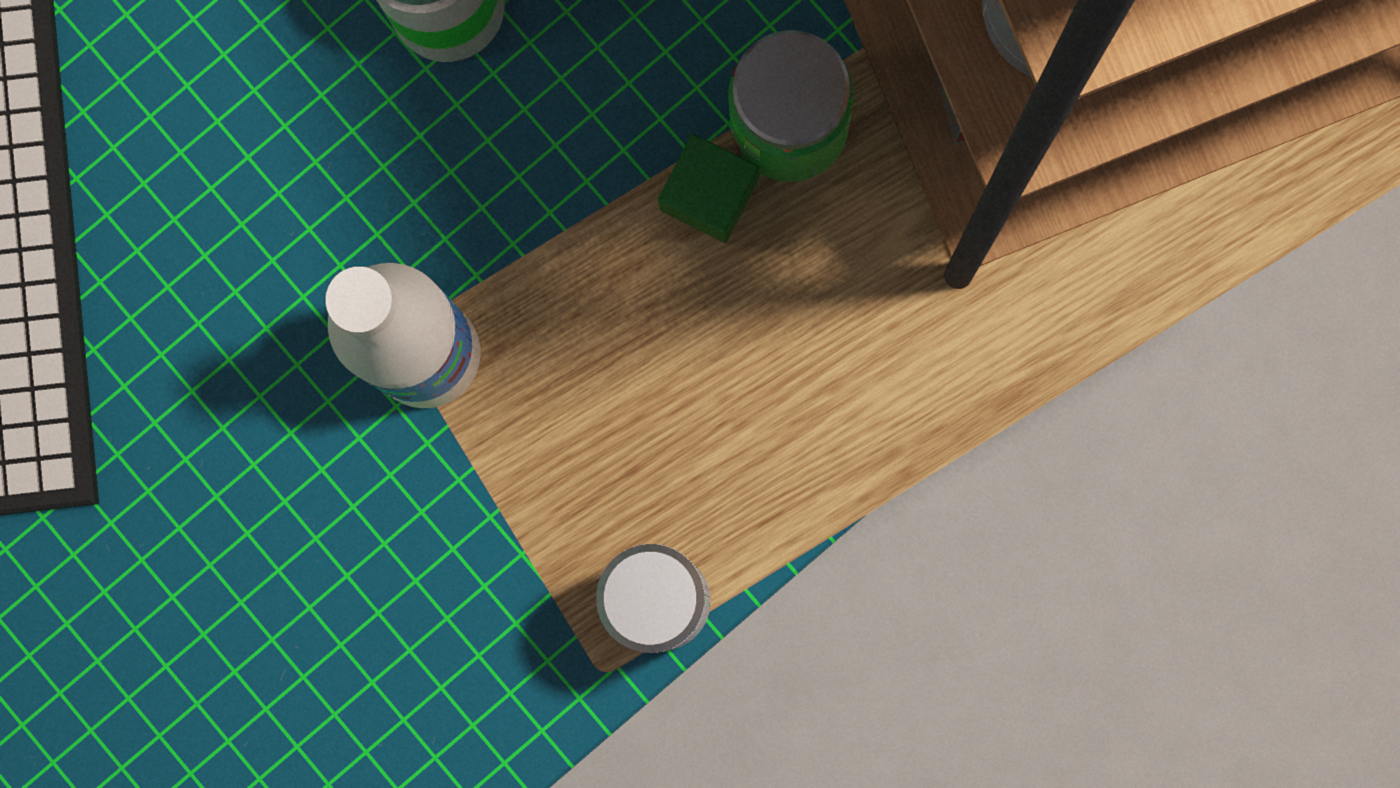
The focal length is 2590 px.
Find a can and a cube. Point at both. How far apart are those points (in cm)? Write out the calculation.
Can: at (652, 598), depth ≈ 125.8 cm
Cube: at (708, 188), depth ≈ 137.1 cm
Offset across the image ≈ 21.0 cm
Depth offset = 137.1 − 125.8 = 11.3 cm
Distance = √(offset across the image² + depth offset²) = √(21.0² + 11.3²) = 23.8 cm
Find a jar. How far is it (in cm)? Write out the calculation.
Position in the image: (790, 105)
Edge pixels: (729, 106), (851, 106)
Apparent size = 851 − 729 = 122 px
True size ≈ 6.2 cm
Depth = focal length × true size ÷ apparent size = 2590 × 6.2 ÷ 122 = 131.6 cm
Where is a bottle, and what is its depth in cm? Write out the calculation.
Position in the image: (402, 334)
Edge pixels: (358, 376), (442, 292)
Apparent size = √((442 − 358)² + (376 − 292)²) = 119 px
True size ≈ 5.8 cm
Depth = focal length × true size ÷ apparent size = 2590 × 5.8 ÷ 119 = 126.2 cm
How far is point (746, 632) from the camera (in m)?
2.319
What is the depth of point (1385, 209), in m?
2.338
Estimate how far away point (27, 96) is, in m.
1.409
